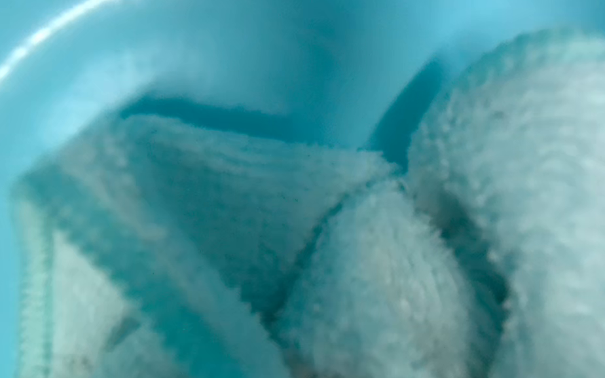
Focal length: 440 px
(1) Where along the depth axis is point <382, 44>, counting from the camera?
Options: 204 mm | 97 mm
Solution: 97 mm
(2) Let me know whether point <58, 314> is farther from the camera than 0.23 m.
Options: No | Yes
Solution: No
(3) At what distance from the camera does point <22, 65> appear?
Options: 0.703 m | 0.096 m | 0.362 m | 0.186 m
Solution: 0.096 m
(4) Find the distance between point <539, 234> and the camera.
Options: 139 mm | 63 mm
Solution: 63 mm
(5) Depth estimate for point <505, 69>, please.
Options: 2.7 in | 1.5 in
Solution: 2.7 in
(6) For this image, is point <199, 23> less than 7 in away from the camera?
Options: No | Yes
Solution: Yes
